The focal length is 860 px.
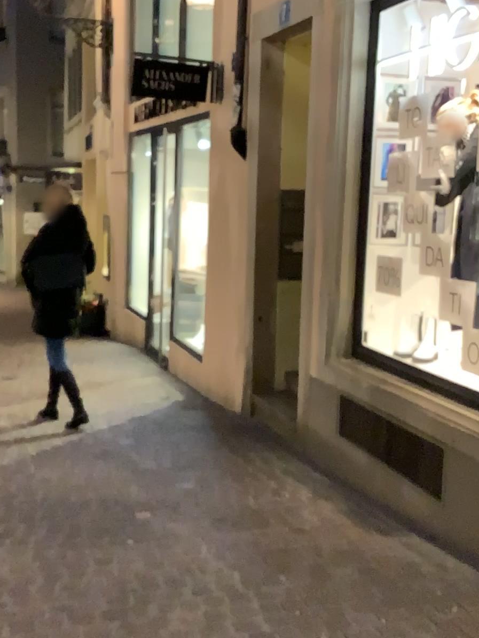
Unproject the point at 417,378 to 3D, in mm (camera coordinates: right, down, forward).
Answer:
(919, 308, 4462)

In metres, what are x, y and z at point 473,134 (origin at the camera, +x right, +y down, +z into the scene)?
(1.12, -0.88, 4.13)

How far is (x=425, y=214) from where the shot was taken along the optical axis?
452 centimetres

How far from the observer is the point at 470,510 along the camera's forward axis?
3.66 metres

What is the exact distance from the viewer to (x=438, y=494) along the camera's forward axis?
3.93 metres

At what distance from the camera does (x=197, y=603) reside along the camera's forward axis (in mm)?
3184

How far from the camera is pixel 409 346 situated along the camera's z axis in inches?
188

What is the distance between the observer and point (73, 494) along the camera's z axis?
4.48 m

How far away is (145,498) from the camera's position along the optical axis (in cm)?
443

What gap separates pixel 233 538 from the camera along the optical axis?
3.87m

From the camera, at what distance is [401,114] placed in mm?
4486
